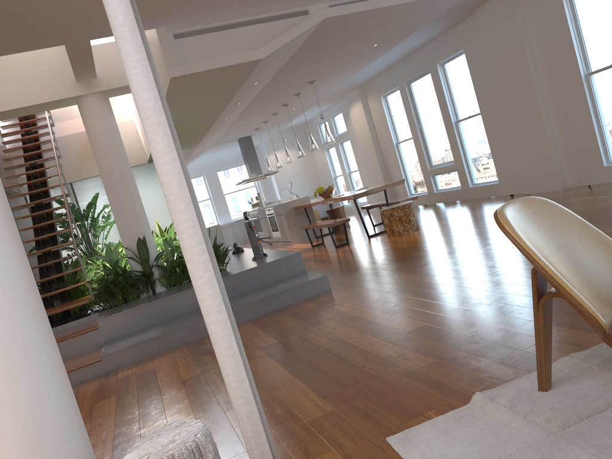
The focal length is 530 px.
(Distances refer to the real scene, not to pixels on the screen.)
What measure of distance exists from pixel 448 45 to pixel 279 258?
502cm

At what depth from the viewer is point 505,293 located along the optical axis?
11.0 feet

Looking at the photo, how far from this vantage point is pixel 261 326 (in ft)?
14.5

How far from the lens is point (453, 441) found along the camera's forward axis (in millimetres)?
1845

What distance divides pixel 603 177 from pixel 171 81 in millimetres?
5209

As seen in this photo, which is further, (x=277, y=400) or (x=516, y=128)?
(x=516, y=128)

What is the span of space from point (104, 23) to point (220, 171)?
35.2 feet

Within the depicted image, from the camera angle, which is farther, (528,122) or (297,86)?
(297,86)

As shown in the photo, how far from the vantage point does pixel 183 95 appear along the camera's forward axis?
215 inches

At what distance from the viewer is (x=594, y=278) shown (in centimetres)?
183

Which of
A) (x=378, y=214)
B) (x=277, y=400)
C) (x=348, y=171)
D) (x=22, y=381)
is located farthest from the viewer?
(x=348, y=171)

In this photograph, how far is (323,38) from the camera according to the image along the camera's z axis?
5889 millimetres

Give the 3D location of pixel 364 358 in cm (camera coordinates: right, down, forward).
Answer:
(32, 71, 293)

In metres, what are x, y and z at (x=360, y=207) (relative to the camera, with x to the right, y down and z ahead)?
(1.35, -0.55, 13.26)

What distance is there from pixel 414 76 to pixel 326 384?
7851 millimetres

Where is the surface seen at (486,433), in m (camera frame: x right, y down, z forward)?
(0.63, 0.71, 1.84)

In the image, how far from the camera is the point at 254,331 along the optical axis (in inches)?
168

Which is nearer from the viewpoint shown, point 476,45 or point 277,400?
point 277,400

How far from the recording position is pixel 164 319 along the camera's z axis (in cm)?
511

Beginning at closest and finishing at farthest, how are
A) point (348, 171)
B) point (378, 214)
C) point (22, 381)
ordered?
point (22, 381) → point (378, 214) → point (348, 171)

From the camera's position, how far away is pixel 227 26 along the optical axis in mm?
5033

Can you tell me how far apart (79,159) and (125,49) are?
838 cm

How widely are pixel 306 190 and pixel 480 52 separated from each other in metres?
7.80
